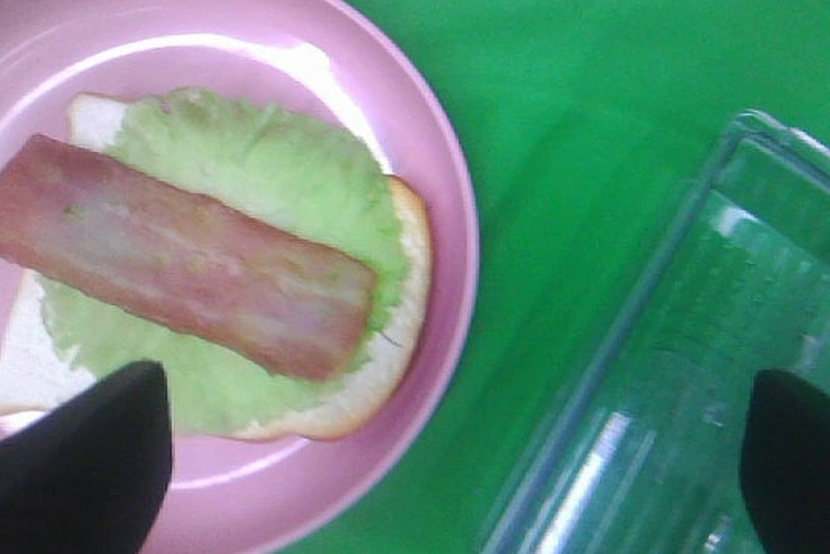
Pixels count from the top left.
Operator: I'm teleoperating. How do I nudge the gripper in its own frame to get to the round pink plate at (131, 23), in cm? Answer in a sentence.
Robot: You'd move 12 centimetres to the left, 4 centimetres up and 19 centimetres forward.
